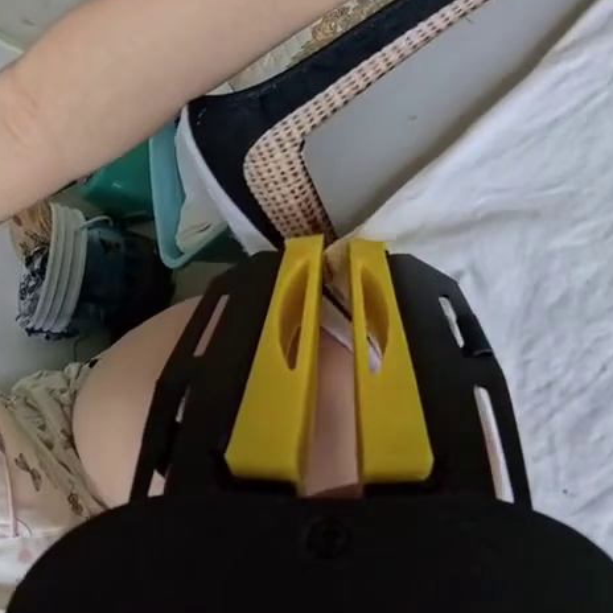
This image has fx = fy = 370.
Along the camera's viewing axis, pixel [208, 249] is 60.2 centimeters out.
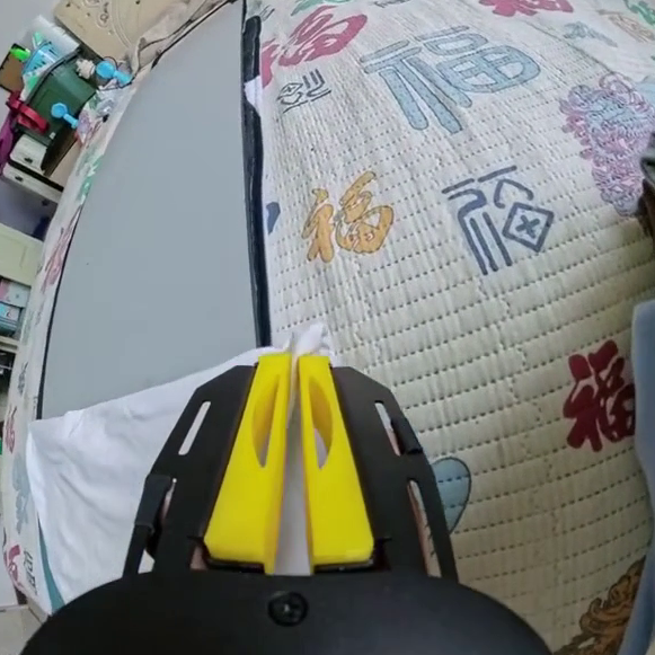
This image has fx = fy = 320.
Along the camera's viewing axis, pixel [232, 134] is 29.5 centimeters out.
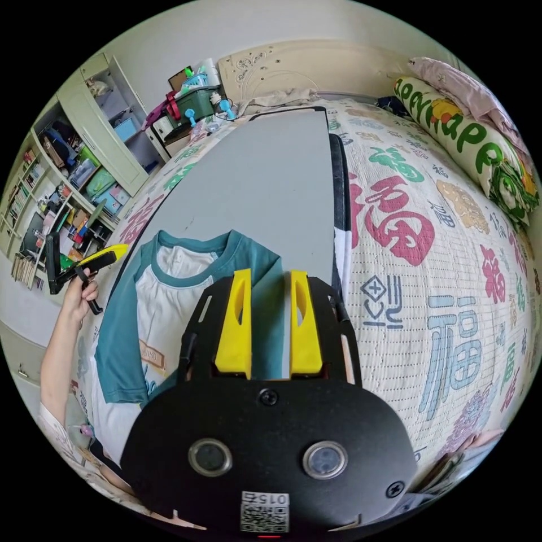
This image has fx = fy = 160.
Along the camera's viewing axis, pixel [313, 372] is 5.8 centimeters out.
